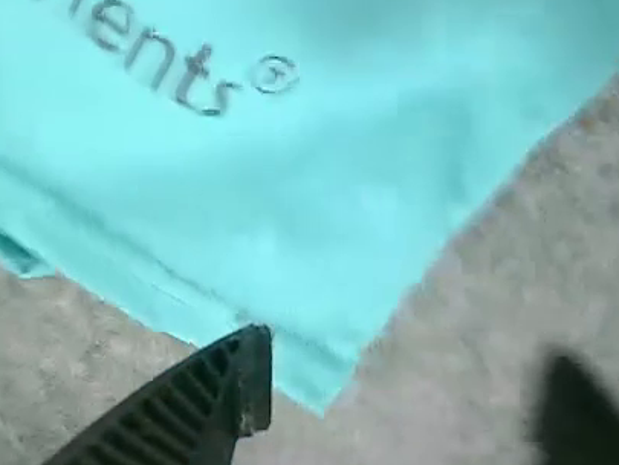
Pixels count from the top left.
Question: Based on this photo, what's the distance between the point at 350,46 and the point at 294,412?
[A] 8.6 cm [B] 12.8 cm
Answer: B

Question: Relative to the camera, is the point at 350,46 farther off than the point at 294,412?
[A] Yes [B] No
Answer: B

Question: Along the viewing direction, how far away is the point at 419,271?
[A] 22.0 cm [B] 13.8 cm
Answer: A

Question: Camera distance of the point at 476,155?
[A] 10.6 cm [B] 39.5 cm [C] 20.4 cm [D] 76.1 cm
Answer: C

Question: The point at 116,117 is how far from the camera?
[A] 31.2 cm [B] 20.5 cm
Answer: B

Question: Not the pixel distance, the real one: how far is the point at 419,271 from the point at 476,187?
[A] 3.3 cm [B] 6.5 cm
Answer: A

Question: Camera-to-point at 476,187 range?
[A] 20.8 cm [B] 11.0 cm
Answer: A

